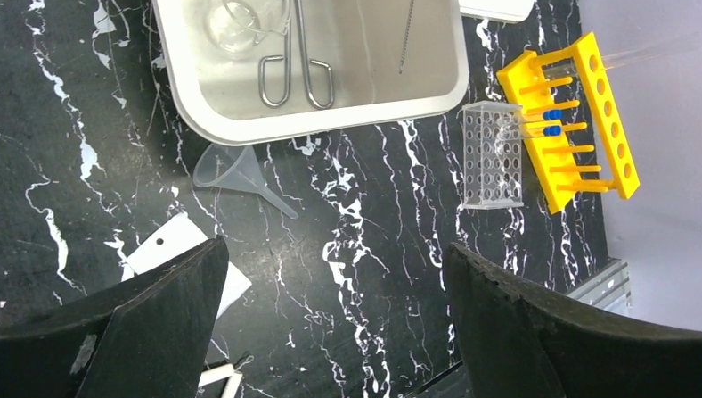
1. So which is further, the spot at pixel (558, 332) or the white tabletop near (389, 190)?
not visible
2. Between the spot at pixel (328, 30) and the spot at pixel (467, 355), how far is it? (in cm) Digits only.
35.6
3. Point to the yellow tube rack, then give the depth in cm.
(600, 103), 49.9 cm
4. Where in the image can you see a grey funnel?
(235, 176)
